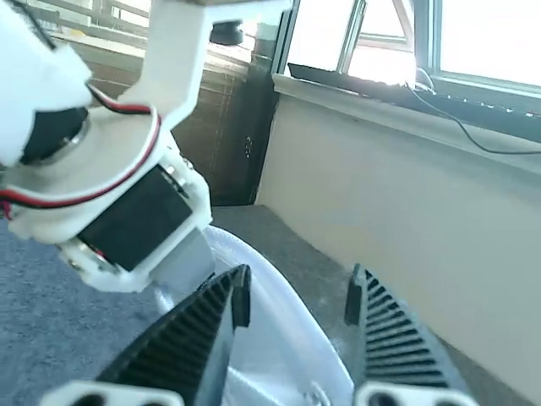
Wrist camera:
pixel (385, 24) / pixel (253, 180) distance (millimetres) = 669
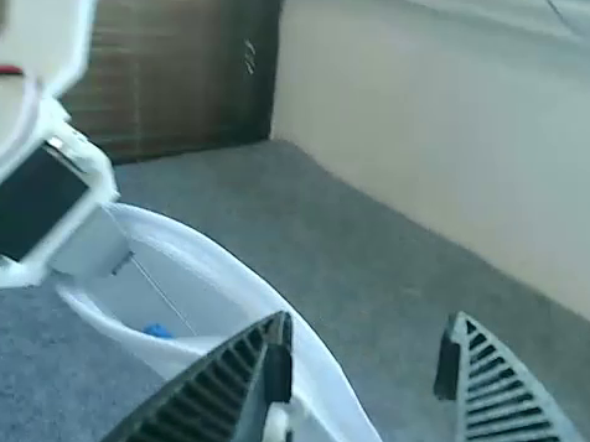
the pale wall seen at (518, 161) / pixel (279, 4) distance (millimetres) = 393
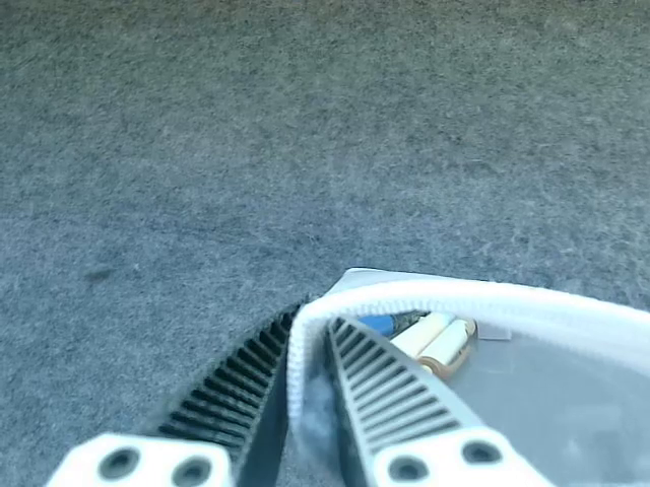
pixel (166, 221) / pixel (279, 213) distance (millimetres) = 74
